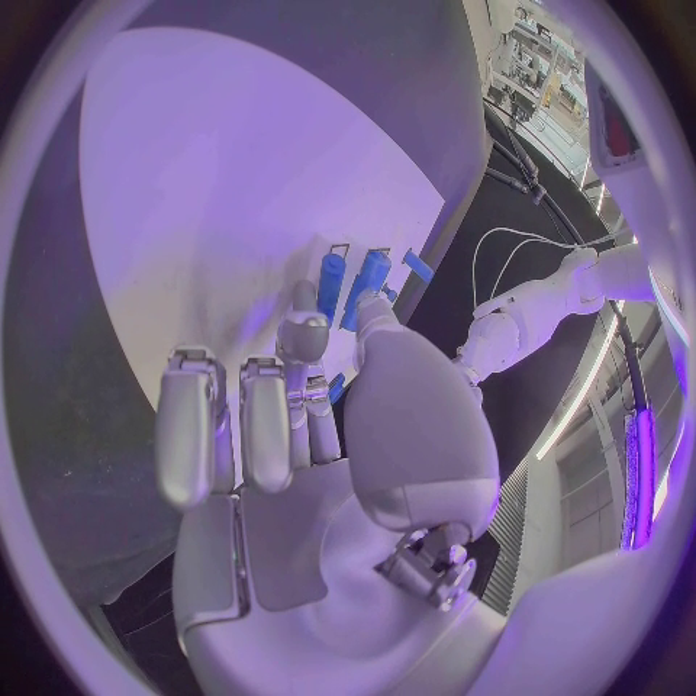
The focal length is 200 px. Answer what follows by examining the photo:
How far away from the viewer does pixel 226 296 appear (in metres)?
0.09

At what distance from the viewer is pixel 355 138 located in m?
0.09

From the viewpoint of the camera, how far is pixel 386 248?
0.20 metres

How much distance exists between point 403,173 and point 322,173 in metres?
0.10

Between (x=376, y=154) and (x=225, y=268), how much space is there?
0.373ft

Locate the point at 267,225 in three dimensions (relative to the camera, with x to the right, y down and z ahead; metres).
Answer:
(-0.036, -0.048, 0.085)

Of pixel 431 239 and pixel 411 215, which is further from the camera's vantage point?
pixel 431 239

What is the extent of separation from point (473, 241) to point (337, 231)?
0.70m

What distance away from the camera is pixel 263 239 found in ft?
0.29

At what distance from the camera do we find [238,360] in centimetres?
12.3

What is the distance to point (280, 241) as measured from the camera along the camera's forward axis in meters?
0.10

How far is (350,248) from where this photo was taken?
15.1 cm

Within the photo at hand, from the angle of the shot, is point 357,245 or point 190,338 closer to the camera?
point 190,338

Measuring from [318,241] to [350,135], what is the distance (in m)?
0.06

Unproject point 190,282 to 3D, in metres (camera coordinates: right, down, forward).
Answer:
(-0.066, -0.023, 0.069)

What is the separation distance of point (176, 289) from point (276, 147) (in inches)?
2.54

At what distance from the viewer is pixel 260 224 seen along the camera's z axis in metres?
0.08

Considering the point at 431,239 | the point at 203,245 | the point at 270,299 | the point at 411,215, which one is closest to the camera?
the point at 203,245

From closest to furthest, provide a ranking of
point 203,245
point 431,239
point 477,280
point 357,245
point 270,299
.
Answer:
1. point 203,245
2. point 270,299
3. point 357,245
4. point 431,239
5. point 477,280

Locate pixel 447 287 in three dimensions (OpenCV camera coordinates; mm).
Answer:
(427, -190, 704)

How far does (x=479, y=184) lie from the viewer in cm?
45.9

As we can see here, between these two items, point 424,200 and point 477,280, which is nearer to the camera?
point 424,200

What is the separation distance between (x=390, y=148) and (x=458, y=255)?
679 millimetres
